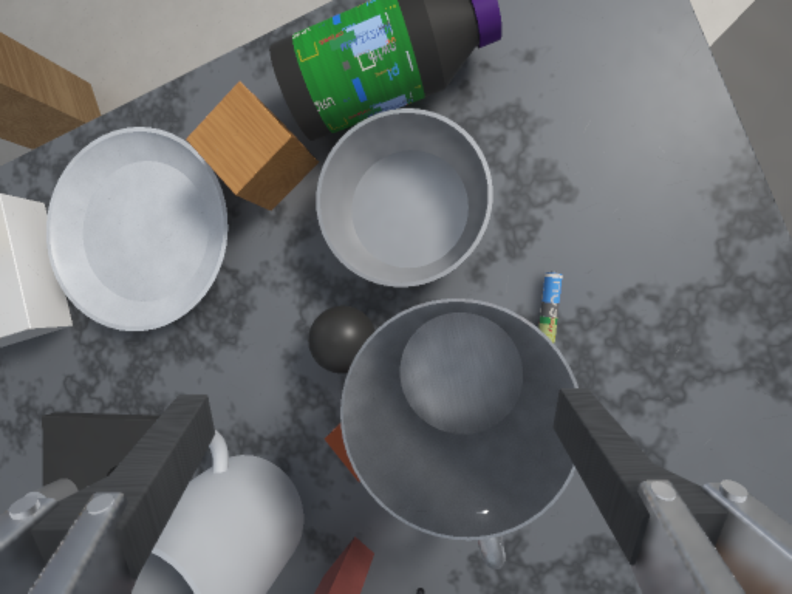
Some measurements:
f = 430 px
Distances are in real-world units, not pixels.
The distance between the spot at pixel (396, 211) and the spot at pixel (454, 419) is 0.145 metres.
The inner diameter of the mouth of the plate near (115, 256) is 0.142 metres.
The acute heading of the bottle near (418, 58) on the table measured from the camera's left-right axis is 17°.
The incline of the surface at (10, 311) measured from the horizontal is 0°.
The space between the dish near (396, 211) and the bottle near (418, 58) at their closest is 0.004 metres.
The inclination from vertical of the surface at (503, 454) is 5°.
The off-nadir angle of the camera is 9°.
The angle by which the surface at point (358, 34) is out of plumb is 90°.
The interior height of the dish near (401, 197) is 0.033 metres.
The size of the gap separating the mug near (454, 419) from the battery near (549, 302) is 0.012 metres.
